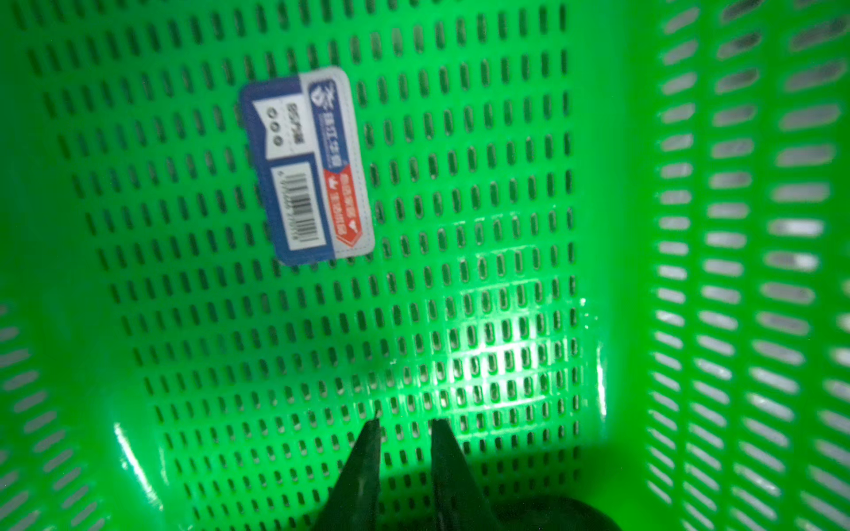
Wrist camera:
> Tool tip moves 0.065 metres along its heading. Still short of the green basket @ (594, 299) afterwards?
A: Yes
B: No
B: No
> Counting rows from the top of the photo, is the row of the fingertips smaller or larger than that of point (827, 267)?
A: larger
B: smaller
A: larger
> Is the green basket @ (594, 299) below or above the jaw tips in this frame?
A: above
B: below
A: above
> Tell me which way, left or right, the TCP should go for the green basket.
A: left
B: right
B: right
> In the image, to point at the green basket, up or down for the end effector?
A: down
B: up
B: up
